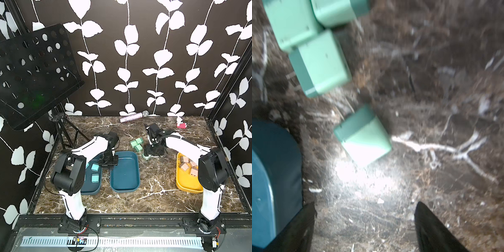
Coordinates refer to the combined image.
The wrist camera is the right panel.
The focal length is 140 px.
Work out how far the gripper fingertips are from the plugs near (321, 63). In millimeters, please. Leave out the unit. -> 114
